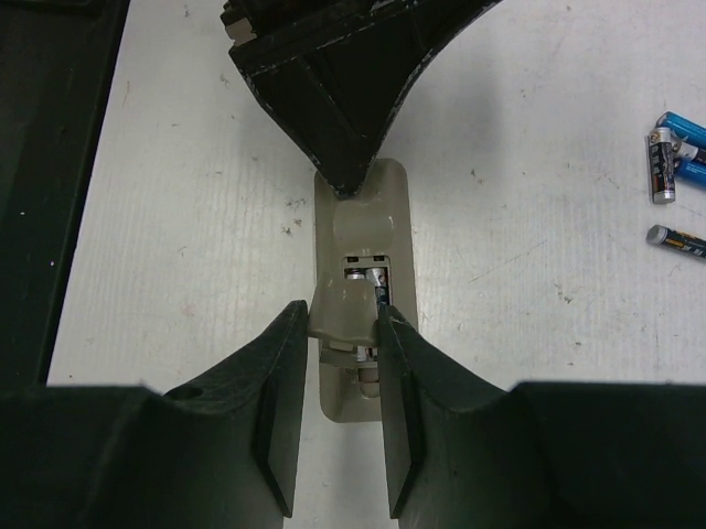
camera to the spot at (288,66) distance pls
It's roughly 15.7 centimetres from the lens.
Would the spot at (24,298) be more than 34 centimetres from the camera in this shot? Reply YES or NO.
NO
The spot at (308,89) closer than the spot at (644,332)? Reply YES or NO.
YES
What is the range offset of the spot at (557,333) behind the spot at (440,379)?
Just about 14.2 centimetres.
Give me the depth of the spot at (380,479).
It's 21.2 centimetres away.
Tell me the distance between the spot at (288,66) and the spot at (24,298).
Roughly 18.8 centimetres.
